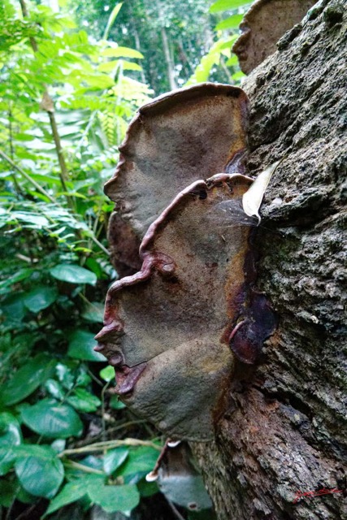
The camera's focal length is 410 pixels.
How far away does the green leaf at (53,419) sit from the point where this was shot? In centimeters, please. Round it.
58 centimeters.

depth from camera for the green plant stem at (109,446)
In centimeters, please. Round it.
61 centimeters.

